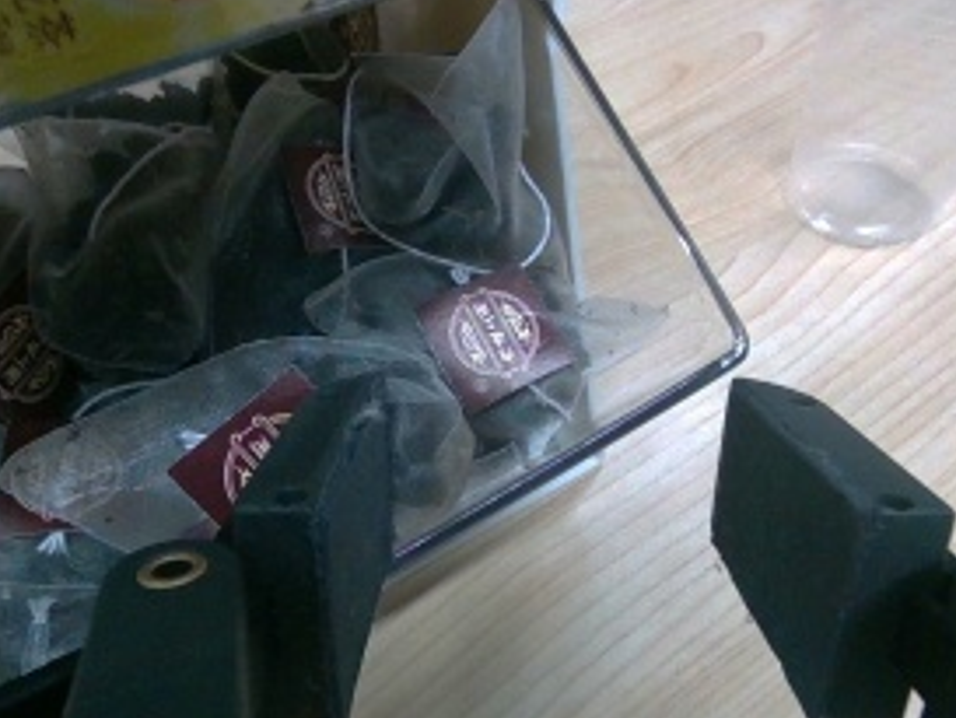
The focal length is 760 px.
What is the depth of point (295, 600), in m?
0.073
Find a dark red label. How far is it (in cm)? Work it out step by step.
Location: (215, 467)
Opposite edges: (194, 499), (310, 382)
Apparent span = √((310 − 194)² + (499 − 382)²) = 165 px
Actual span ≈ 2.1 cm
Distance from the camera = focal length × actual span ÷ apparent span = 760 × 2.1 ÷ 165 = 9.7 cm
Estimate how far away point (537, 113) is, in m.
0.129
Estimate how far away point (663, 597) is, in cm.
17.5
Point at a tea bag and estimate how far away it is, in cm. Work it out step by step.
Location: (453, 201)
Opposite edges: (347, 156), (524, 130)
Apparent span = √((524 − 347)² + (156 − 130)²) = 179 px
Actual span ≈ 3.0 cm
Distance from the camera = focal length × actual span ÷ apparent span = 760 × 3.0 ÷ 179 = 12.7 cm
